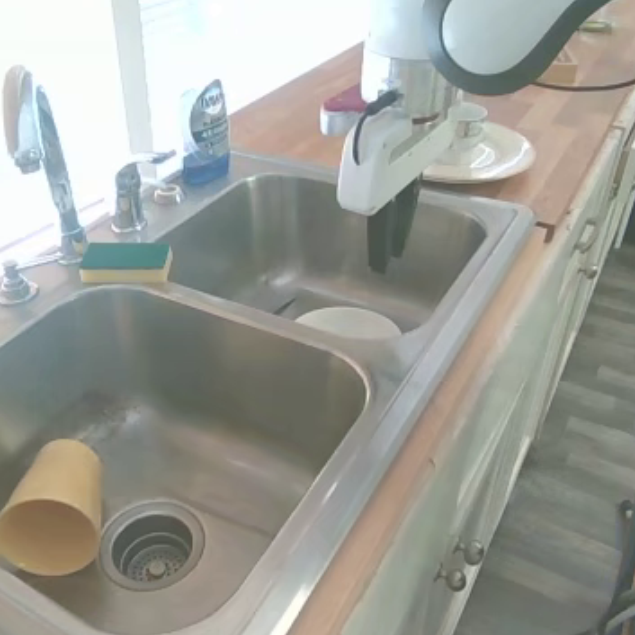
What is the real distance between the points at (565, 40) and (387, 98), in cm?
17.0
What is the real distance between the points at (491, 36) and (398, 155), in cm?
17.3
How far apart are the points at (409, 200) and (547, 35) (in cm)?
27.6
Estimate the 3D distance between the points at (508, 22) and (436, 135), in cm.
23.9
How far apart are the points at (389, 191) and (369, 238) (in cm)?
7.7
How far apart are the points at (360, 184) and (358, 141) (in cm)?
3.9
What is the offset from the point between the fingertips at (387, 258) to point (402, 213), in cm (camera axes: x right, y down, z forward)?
1.3, -4.7, -0.9
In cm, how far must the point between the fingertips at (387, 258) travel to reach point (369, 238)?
5.2
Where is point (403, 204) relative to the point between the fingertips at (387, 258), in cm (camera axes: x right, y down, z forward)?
1.4, -5.5, -1.5
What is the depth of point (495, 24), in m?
0.47
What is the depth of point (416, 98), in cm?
61.2
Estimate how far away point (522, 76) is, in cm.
48.9
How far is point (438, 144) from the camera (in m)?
0.72
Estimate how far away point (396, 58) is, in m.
0.61
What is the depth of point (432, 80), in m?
0.60
